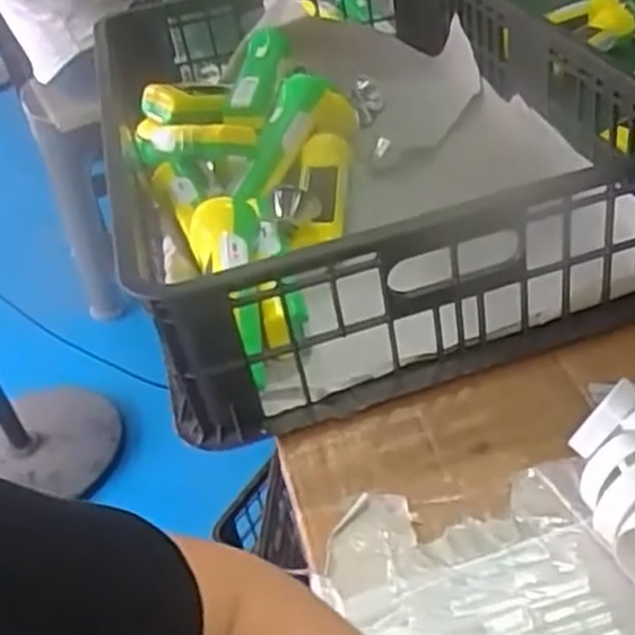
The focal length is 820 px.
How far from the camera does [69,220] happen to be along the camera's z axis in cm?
197.4

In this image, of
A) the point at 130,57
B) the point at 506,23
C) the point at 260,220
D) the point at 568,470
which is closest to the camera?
the point at 568,470

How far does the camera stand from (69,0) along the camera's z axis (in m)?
1.627

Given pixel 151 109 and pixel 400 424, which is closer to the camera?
pixel 400 424

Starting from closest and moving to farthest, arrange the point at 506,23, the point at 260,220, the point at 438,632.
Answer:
the point at 438,632 → the point at 260,220 → the point at 506,23

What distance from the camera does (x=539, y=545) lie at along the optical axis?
17.65 inches

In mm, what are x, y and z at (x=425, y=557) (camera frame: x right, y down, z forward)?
(60, 132, 455)

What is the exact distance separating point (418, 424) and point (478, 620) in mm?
148

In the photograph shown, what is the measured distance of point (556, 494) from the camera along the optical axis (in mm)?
476

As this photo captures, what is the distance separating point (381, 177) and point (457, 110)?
0.481 feet

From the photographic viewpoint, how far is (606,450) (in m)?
0.438

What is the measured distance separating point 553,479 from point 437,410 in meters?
0.093

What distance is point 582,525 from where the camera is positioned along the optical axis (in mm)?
453

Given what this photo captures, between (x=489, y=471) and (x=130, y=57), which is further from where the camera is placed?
(x=130, y=57)

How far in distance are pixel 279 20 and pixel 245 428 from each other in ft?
1.797

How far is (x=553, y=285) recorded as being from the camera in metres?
0.550

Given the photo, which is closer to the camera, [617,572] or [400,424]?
[617,572]

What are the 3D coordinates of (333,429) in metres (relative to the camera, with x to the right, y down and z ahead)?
(0.012, 0.074, 0.550)

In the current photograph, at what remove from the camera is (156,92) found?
79.4cm

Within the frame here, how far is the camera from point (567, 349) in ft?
1.854

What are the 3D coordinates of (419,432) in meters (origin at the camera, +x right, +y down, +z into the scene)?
(0.067, 0.075, 0.534)

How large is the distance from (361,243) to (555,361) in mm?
178

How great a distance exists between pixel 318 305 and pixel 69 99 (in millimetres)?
1386
